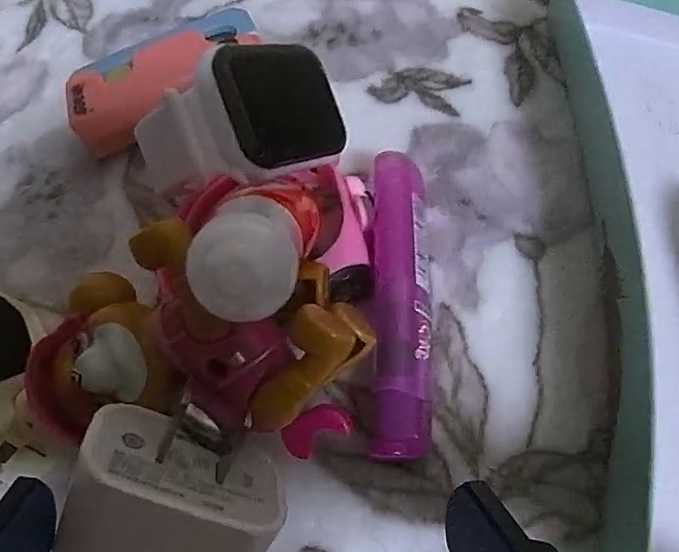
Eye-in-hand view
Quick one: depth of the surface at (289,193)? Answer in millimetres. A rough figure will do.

I'd say 117 mm.

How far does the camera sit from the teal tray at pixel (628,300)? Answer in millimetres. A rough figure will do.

Roughly 119 mm from the viewpoint.

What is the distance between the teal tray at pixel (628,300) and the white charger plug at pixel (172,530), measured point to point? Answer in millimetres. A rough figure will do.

It comes to 115 mm.

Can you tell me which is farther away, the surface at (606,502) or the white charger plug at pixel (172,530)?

The more distant is the surface at (606,502).

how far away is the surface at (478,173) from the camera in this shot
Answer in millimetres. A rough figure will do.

161 mm.

